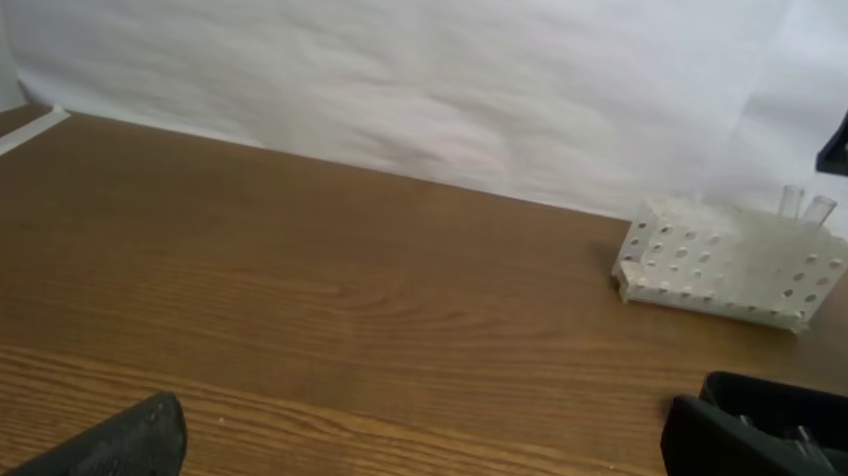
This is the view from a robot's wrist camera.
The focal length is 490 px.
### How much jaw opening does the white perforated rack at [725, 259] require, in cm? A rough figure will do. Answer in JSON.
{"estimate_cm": 10}

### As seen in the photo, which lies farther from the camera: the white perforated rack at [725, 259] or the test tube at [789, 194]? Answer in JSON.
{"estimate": "test tube"}

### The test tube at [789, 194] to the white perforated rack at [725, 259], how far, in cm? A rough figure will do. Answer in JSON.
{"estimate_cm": 24}

